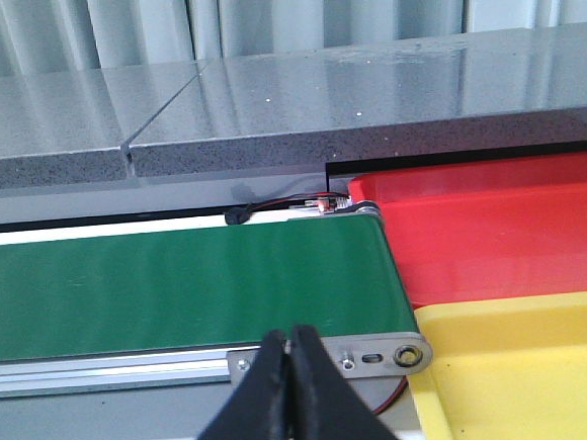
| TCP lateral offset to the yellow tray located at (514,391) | 14.2 centimetres to the right |
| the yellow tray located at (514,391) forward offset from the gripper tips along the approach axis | 16.8 centimetres |
